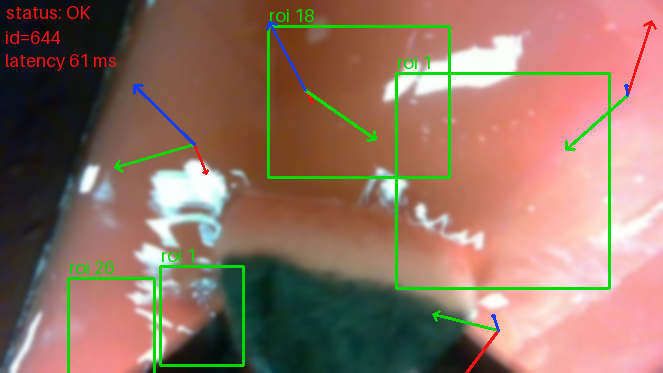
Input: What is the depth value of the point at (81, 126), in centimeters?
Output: 6.4cm
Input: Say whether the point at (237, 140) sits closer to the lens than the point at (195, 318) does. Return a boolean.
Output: True
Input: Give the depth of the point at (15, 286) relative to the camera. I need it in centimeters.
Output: 7.8cm
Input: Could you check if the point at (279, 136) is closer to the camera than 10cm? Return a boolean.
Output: True
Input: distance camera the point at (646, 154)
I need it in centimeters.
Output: 7.4cm
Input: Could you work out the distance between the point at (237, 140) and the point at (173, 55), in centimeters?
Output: 1.9cm
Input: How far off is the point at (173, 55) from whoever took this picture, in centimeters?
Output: 6.1cm
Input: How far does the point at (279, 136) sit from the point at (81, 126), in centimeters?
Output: 3.8cm
